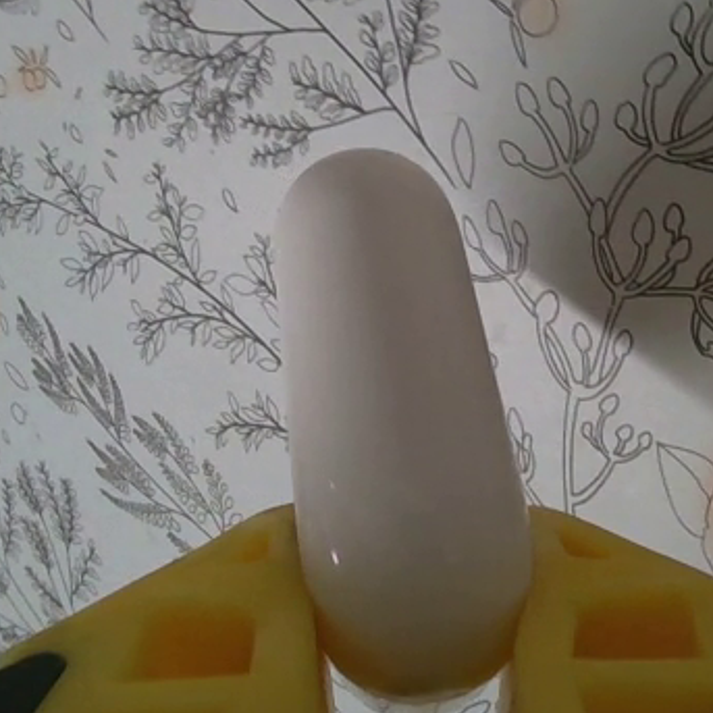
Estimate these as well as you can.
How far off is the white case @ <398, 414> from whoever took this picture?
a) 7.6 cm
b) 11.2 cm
a
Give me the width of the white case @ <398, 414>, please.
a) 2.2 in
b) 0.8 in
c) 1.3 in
b
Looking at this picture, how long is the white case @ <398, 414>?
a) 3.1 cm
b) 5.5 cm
b
